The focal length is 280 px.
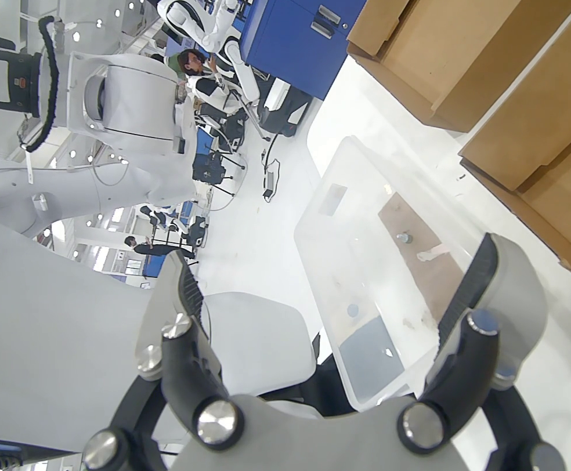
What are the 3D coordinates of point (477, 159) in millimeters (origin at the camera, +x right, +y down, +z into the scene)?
(182, -71, 240)

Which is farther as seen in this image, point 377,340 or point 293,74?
point 293,74

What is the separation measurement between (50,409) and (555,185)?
21.81 inches

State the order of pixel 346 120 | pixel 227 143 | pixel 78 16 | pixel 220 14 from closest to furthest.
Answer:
pixel 346 120, pixel 220 14, pixel 227 143, pixel 78 16

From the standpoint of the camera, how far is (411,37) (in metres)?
0.434

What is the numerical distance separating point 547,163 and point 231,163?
4.216 m

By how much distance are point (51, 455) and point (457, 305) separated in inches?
19.05

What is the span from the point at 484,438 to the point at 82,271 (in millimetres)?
513

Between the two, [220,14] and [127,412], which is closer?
[127,412]

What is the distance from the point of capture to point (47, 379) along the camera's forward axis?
0.966 ft

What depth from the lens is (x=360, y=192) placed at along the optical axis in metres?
0.462

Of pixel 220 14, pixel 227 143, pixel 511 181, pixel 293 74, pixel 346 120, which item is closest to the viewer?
pixel 511 181

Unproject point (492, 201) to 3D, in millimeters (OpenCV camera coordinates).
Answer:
(226, -37, 276)

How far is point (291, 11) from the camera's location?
41.95 inches

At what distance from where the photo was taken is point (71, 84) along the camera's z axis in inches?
10.79

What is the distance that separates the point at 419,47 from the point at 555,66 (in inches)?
11.12

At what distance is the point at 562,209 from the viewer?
215 mm

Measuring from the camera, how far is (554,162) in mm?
225

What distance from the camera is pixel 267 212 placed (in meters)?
2.939

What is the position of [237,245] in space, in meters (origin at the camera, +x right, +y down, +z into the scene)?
(-0.558, 0.127, 3.531)

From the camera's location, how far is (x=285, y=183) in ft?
8.791

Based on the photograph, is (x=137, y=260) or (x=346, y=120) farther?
(x=137, y=260)

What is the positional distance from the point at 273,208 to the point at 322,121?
216.0 centimetres
